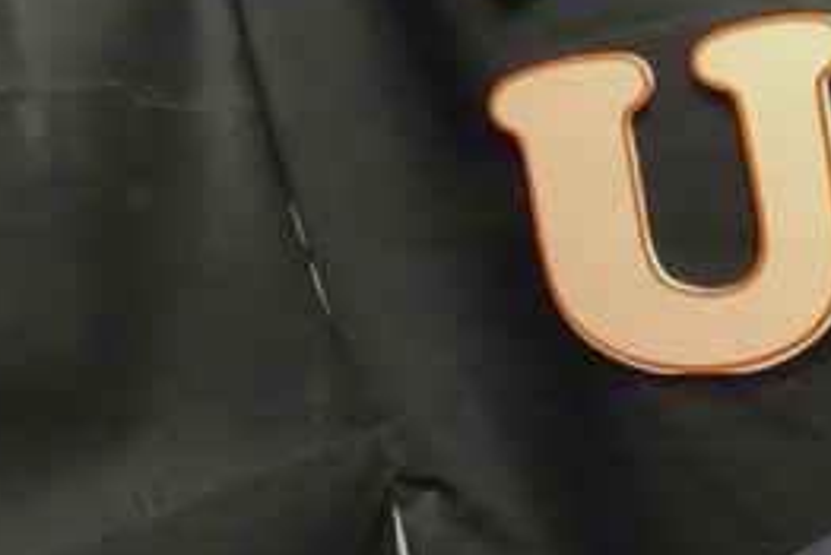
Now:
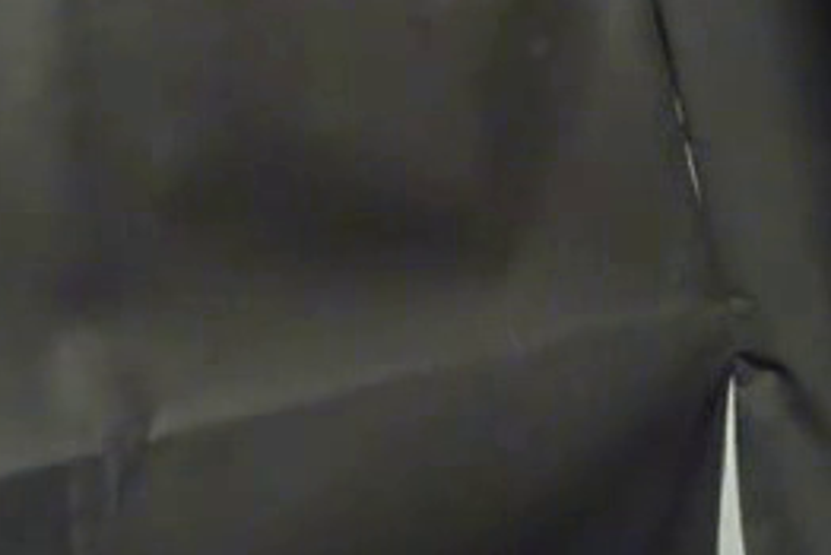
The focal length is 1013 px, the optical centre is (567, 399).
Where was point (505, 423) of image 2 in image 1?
out of view
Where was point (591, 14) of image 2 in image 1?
[194, 145]
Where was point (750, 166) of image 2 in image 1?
[374, 281]
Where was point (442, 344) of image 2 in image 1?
[67, 517]
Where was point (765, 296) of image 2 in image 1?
[414, 414]
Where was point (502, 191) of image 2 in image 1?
[111, 348]
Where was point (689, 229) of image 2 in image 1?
[323, 353]
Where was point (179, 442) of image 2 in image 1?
out of view
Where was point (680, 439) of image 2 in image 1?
out of view
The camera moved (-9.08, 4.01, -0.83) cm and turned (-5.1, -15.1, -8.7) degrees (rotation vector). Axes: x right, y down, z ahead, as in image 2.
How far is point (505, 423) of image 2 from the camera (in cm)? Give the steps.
Match in image 1: out of view, so can't triangulate
Estimated depth ≈ 81.9 cm
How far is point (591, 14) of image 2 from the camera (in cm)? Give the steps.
Match in image 1: (194, 145)
Lens distortion: too large to triangulate
Estimated depth ≈ 95.8 cm
